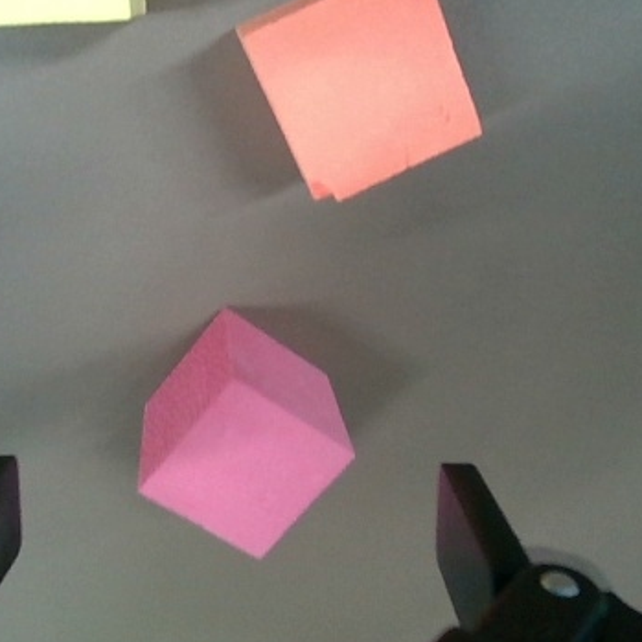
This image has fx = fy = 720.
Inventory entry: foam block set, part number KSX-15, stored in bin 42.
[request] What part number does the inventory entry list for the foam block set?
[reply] KSX-15
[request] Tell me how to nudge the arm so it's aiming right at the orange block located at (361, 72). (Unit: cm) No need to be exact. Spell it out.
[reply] right four centimetres and up eleven centimetres
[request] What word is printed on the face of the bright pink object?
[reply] None; its faces are plain.
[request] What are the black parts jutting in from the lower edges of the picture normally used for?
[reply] They look like gripper fingers, which are used for grasping and holding objects.
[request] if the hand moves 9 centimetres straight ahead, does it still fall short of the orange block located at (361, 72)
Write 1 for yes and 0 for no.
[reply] 0
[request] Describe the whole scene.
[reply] A bright pink cube and a coral-orange block with a chipped corner sit on a plain grey surface, casting soft shadows. Part of a pale yellow object shows at the top left. Black gripper parts enter from the lower left and lower right edges.
